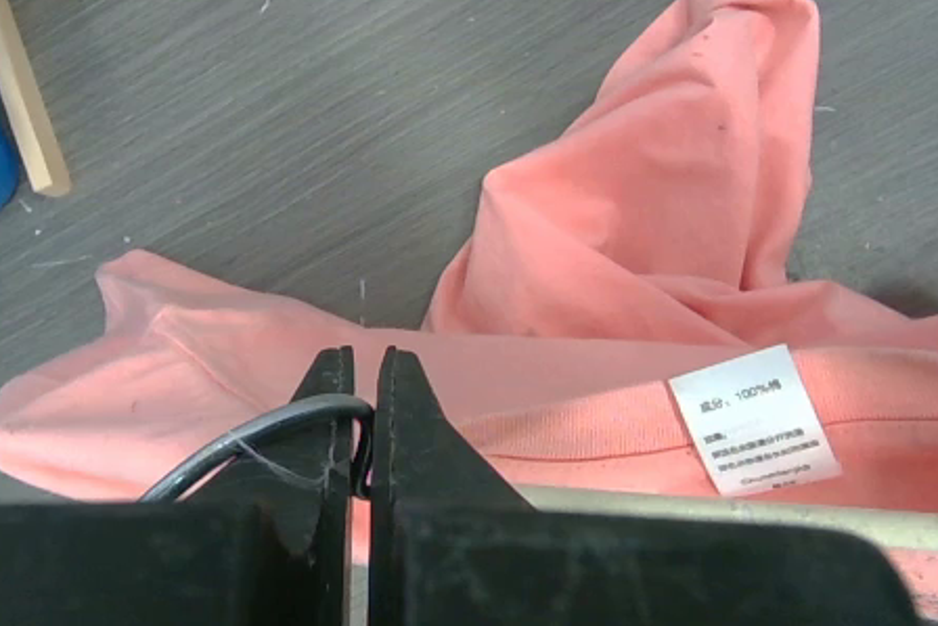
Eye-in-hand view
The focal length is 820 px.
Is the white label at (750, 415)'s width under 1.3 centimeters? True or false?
False
